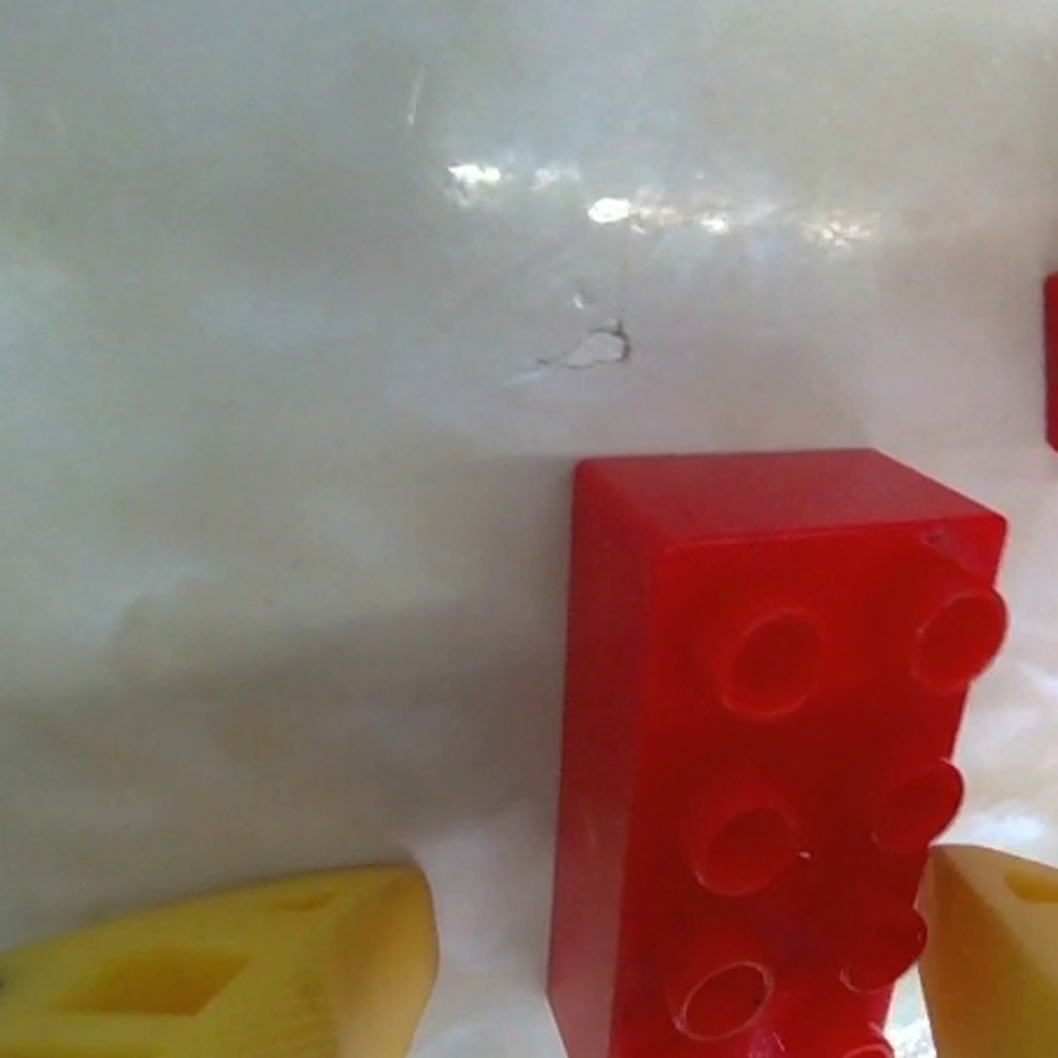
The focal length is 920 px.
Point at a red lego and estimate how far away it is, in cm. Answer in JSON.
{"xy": [785, 615], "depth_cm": 6.4}
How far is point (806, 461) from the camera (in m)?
0.08
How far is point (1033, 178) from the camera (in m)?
0.08
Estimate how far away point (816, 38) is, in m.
0.07
